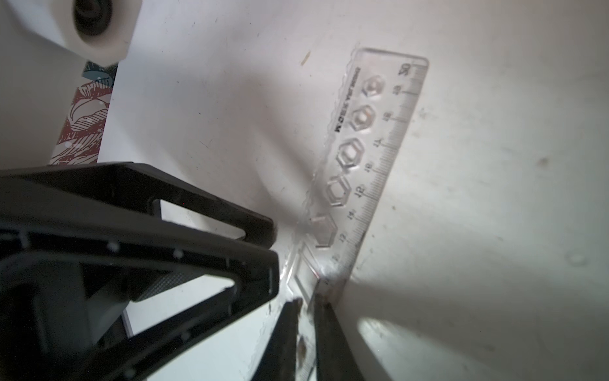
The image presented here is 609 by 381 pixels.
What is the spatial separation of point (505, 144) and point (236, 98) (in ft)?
0.447

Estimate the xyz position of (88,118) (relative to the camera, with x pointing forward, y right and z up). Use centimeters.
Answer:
(41.6, -41.5, 12.9)

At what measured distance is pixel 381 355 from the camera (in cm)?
8.4

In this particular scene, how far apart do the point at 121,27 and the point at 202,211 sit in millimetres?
70

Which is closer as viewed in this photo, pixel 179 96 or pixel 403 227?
pixel 403 227

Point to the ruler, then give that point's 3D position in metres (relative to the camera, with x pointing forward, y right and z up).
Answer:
[366,155], at (0.091, 0.026, 0.013)

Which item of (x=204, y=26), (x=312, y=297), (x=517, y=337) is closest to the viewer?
(x=517, y=337)

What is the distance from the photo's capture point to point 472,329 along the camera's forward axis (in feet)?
0.225

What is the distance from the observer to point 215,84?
0.159 m

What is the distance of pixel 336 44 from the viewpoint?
0.101 metres

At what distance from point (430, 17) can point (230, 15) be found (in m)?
0.140

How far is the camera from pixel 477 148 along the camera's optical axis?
0.068 meters

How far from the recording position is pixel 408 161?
0.265ft

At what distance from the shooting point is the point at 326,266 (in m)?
0.100

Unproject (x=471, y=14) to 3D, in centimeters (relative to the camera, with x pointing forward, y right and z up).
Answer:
(7.2, 5.5, 5.4)

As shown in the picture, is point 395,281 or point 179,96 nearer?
point 395,281

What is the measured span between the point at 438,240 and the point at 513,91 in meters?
0.047

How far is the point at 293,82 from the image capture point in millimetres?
114
